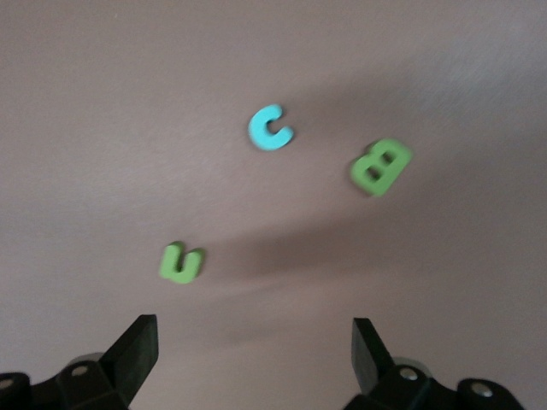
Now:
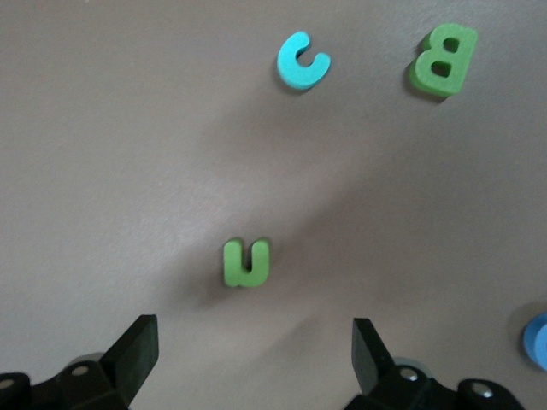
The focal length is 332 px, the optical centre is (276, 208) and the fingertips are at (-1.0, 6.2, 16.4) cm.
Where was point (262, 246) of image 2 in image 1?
[196, 257]
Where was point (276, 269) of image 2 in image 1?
[203, 275]
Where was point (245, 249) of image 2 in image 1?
[183, 254]
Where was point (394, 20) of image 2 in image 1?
[353, 121]
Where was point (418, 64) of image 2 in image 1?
[358, 163]
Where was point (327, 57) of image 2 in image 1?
[291, 132]
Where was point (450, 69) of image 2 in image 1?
[381, 176]
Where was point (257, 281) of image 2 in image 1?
[184, 280]
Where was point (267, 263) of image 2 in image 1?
[197, 269]
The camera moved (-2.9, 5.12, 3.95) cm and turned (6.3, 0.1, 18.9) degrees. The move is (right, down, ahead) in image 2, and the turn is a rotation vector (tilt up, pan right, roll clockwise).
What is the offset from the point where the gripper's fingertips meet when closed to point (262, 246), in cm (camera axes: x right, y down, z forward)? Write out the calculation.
Match in image 1: (196, 257)
Lens distortion: small
Corrected for the turn = (196, 257) rotated by (-6.3, -0.1, -18.9) degrees = (220, 319)
Parallax in y = 319 - 246 = 73 px
Pixels from centre = 319 - 208 = 111 px
Depth = (focal length * move down - pixels from centre * move ahead) / parallax = (332 * 5.12 - 111 * 3.95) / 73 = (1699.84 - 438.45) / 73 = 1261.39 / 73 = 17.3 cm
Right of the camera = (x - centre x) * depth / focal length = (262 - 276) * 17.3 / 332 = -0.7 cm
Down from the camera = (y - centre y) * depth / focal length = (246 - 208) * 17.3 / 332 = 2.0 cm
Offset = (right, down, depth) - fingertips = (-0.7, 2.0, 17.3) - (-1.0, 6.2, 16.4) = (0.3, -4.2, 0.9) cm
Is that point where the fingertips would close? no
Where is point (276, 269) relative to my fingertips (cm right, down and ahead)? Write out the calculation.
Match in image 1: (203, 275)
Lens distortion: small
Corrected for the turn = (203, 275) rotated by (-6.3, -0.1, -18.9) degrees = (233, 334)
Parallax in y = 334 - 269 = 65 px
Pixels from centre = 334 - 208 = 126 px
Depth = (focal length * move down - pixels from centre * move ahead) / parallax = (332 * 5.12 - 126 * 3.95) / 65 = (1699.84 - 497.7) / 65 = 1202.14 / 65 = 18.5 cm
Right of the camera = (x - centre x) * depth / focal length = (276 - 276) * 18.5 / 332 = 0.0 cm
Down from the camera = (y - centre y) * depth / focal length = (269 - 208) * 18.5 / 332 = 3.4 cm
Offset = (right, down, depth) - fingertips = (0.0, 3.4, 18.5) - (-1.0, 6.2, 16.4) = (1.0, -2.8, 2.1) cm
Is that point where the fingertips would close? no
